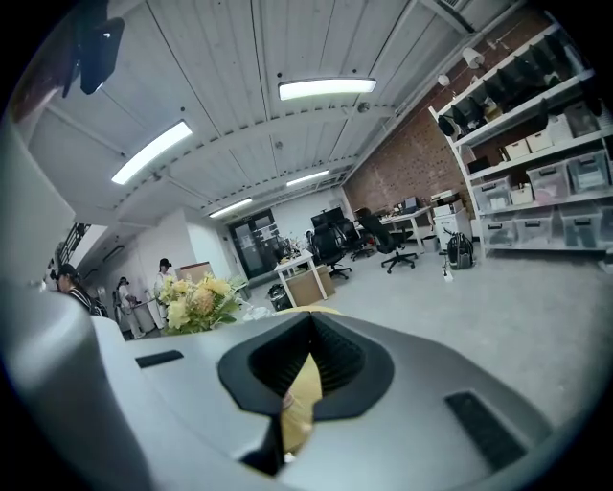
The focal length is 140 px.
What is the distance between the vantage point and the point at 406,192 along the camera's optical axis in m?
2.799

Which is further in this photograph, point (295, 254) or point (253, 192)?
point (253, 192)

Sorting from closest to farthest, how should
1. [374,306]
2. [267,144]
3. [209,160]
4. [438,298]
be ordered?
[438,298]
[374,306]
[209,160]
[267,144]

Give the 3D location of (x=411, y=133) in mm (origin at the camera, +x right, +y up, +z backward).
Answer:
(1883, 2060, -2021)

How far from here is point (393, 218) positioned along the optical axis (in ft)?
9.723

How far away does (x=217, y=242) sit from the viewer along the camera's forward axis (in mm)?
4050

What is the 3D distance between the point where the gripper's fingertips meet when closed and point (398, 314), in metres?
1.584

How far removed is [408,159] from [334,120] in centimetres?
168.1

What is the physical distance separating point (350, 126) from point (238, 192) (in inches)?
126.90

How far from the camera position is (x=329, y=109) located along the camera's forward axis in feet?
6.160

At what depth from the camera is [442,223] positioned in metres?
1.741

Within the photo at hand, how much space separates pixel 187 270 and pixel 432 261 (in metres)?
3.917

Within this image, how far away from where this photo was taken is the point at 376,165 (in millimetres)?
3362

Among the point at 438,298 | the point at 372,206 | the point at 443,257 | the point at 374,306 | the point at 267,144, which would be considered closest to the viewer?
the point at 438,298

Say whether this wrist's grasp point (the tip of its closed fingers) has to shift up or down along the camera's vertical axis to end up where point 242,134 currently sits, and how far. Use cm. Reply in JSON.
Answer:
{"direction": "up", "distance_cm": 165.8}

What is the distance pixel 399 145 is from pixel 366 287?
291.2 cm

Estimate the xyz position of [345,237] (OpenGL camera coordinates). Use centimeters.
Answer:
(95.1, 15.2, -403.5)

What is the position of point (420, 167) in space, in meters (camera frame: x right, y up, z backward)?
(2.084, 1.452, -2.217)

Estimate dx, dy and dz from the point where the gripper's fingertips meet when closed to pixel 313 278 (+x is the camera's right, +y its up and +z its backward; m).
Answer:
(0.037, -0.497, -2.069)

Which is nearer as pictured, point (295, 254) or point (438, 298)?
point (438, 298)

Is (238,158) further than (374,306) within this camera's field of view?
Yes

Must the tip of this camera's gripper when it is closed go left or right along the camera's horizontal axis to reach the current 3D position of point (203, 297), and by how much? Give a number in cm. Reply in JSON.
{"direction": "left", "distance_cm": 19.9}

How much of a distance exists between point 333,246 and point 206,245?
3289 mm

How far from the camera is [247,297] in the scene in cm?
373.6

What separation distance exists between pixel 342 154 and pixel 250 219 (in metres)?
3.482

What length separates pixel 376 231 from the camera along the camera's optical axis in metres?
2.064

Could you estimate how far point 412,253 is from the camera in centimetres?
222.4
